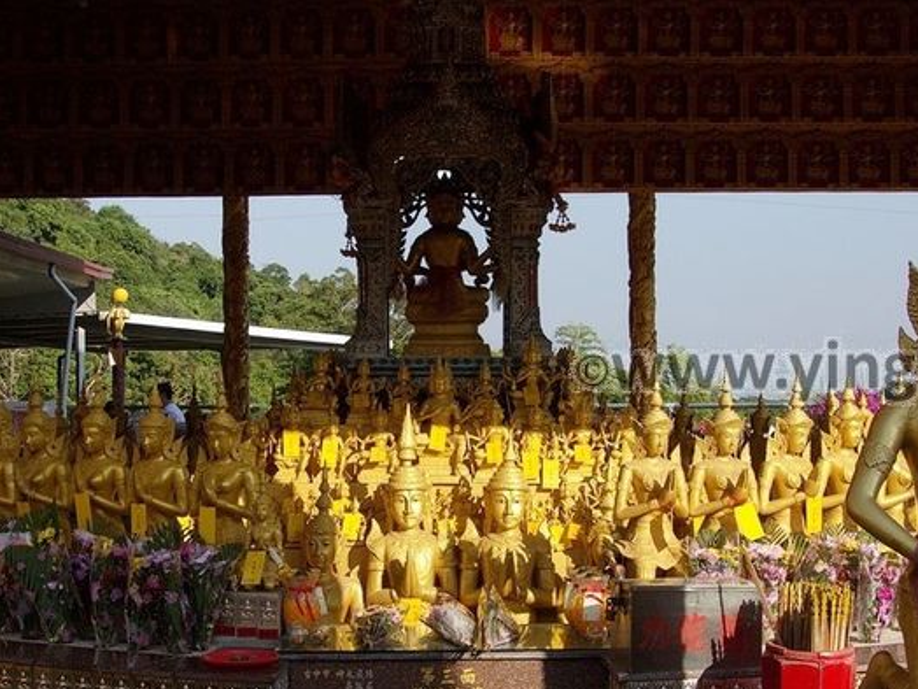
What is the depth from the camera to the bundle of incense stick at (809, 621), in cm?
446.5
